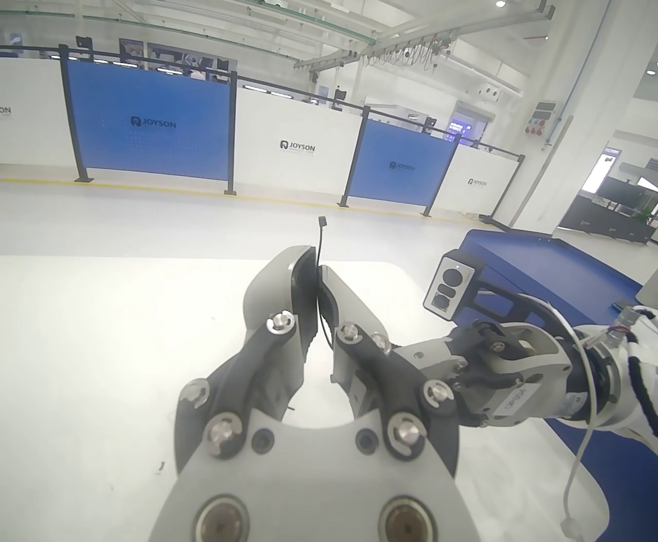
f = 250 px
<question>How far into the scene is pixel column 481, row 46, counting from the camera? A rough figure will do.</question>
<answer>roughly 372 cm</answer>
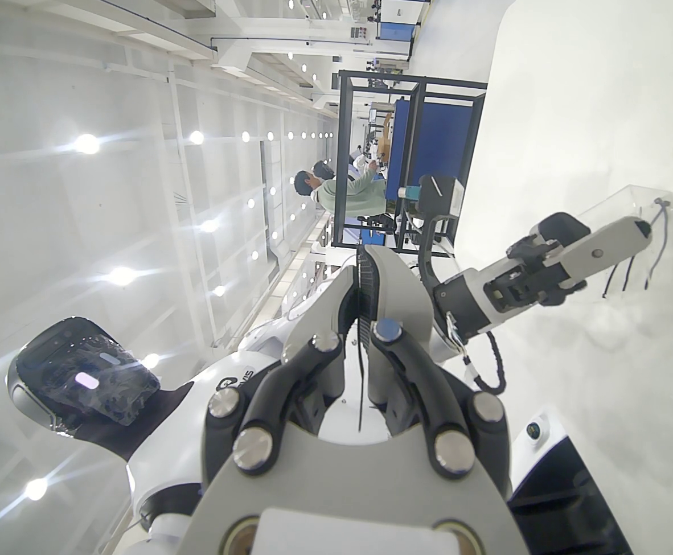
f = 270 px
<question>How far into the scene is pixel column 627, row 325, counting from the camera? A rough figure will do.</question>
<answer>roughly 24 cm</answer>
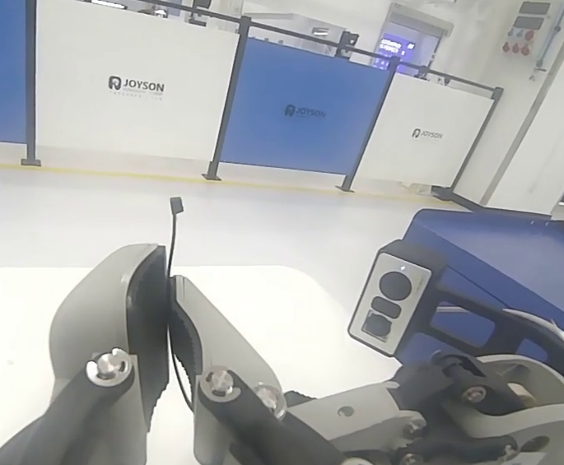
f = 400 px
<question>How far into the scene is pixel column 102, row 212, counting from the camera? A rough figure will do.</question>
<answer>roughly 236 cm</answer>
